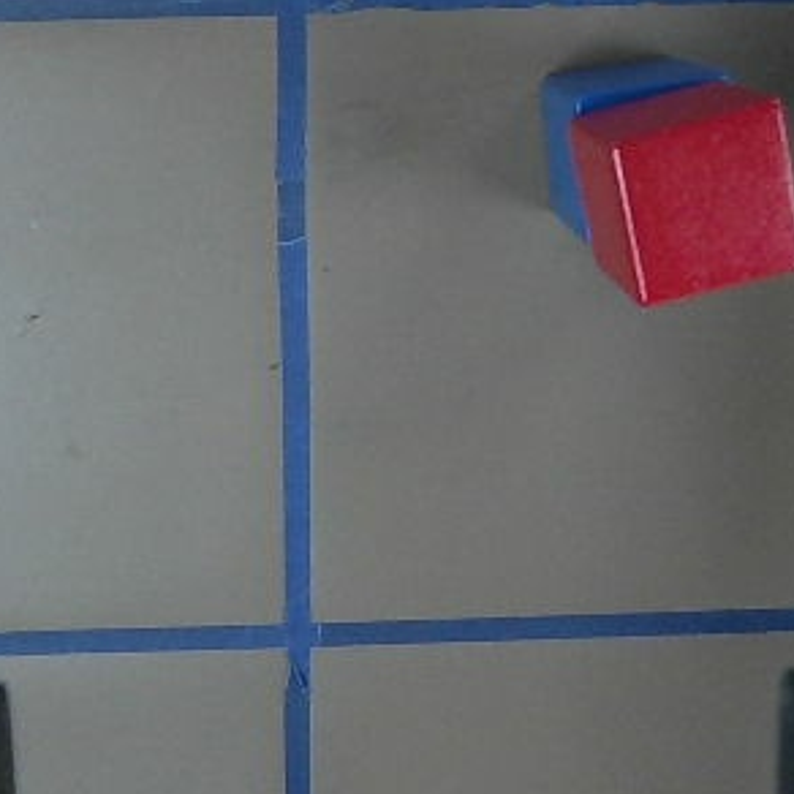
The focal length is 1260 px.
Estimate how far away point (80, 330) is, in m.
0.456
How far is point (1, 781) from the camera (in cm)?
14.3
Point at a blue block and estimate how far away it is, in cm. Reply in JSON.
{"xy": [575, 93], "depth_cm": 39.9}
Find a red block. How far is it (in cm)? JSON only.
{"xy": [683, 169], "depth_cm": 34.9}
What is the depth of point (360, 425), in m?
0.467
